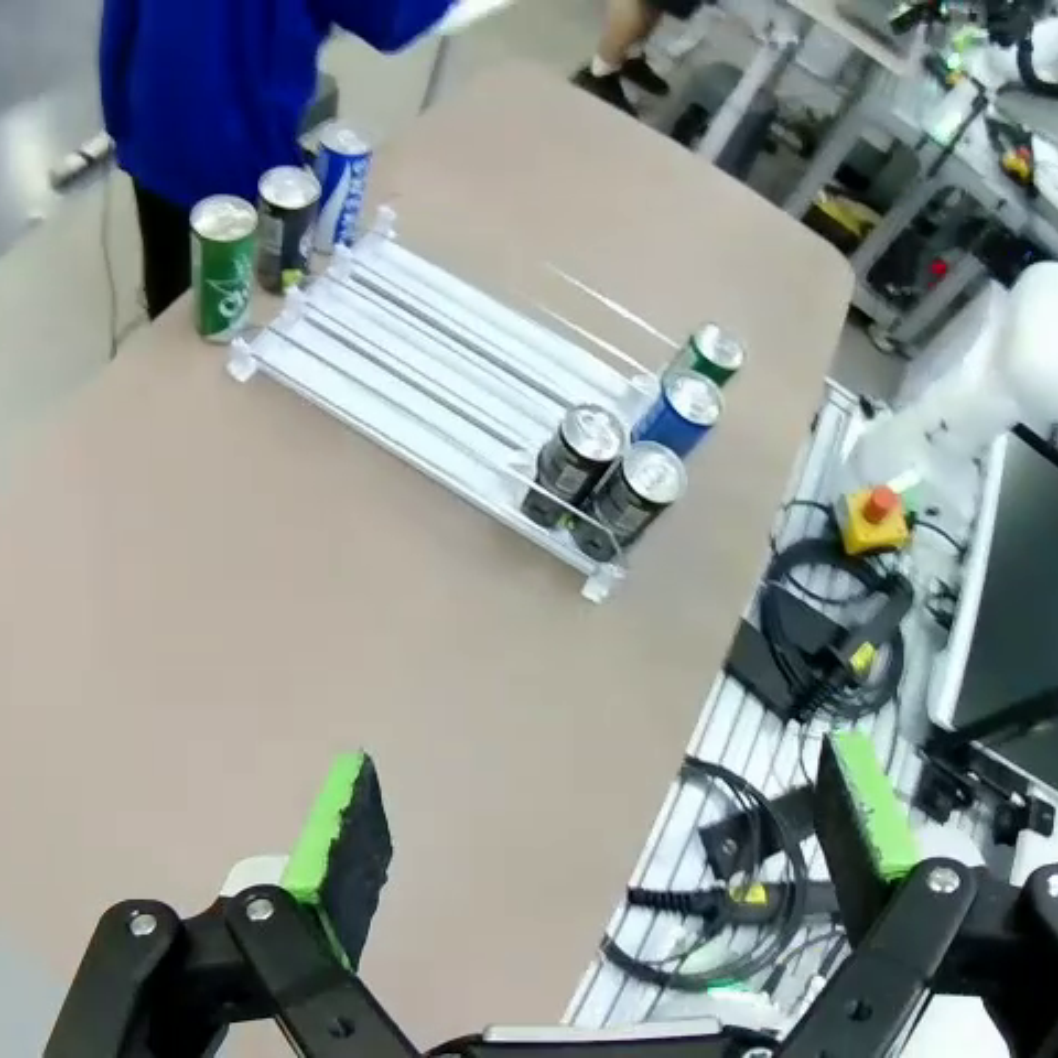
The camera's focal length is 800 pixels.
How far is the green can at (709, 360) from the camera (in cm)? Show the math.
Real size ≈ 4.6 cm
Endpoints: (687, 343), (731, 376)
Size in the image = √((731 − 687)² + (376 − 343)²) = 55 px
Depth = focal length × real size ÷ size in the image = 800 × 4.6 ÷ 55 = 66.9 cm
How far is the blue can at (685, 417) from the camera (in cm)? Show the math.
Real size ≈ 4.6 cm
Endpoints: (655, 400), (706, 430)
Size in the image = √((706 − 655)² + (430 − 400)²) = 59 px
Depth = focal length × real size ÷ size in the image = 800 × 4.6 ÷ 59 = 62.4 cm
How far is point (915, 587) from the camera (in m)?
0.997
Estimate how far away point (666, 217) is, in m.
0.941
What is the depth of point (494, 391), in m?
0.721
